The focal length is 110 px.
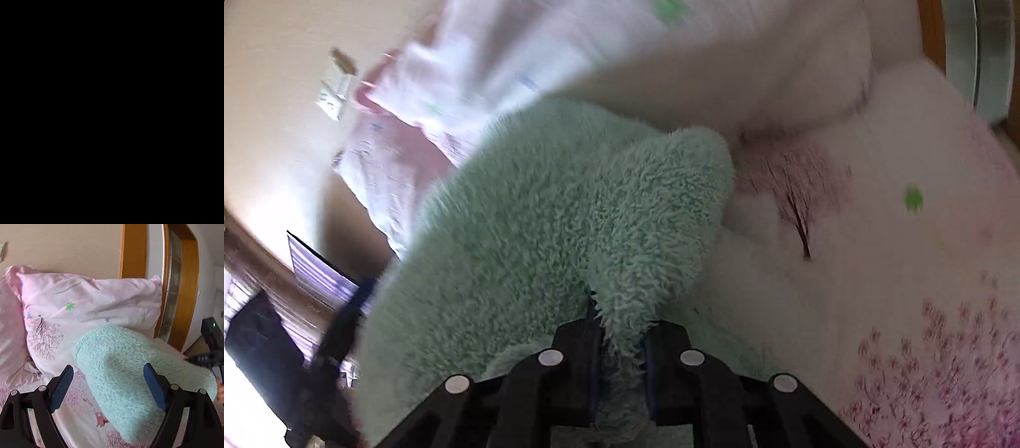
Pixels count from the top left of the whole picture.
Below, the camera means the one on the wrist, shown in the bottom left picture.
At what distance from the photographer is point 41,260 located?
24.5cm

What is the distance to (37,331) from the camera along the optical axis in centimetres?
25.2

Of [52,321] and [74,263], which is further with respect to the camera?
[74,263]

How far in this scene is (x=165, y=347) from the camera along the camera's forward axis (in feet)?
1.767

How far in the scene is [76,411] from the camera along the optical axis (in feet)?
0.698

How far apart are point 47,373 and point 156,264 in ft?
2.543

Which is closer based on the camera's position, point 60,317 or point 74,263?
point 60,317

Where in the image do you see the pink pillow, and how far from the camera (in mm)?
(88,306), 250 mm

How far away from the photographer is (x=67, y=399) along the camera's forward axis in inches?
9.64

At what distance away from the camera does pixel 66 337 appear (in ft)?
0.918

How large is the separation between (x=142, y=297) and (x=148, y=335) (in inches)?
6.96

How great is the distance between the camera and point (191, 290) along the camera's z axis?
1065mm

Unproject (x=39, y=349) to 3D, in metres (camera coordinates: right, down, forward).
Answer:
(-0.213, 0.041, 0.268)

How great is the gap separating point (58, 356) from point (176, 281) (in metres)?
1.576

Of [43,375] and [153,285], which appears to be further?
[153,285]

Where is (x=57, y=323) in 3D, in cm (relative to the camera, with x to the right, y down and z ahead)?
(-14.6, -3.3, 26.4)

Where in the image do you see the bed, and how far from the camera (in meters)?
[77,422], 0.181 meters

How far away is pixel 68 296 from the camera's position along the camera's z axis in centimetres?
22.5

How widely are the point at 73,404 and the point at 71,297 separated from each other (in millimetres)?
269

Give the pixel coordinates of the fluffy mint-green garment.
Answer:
[135,374]
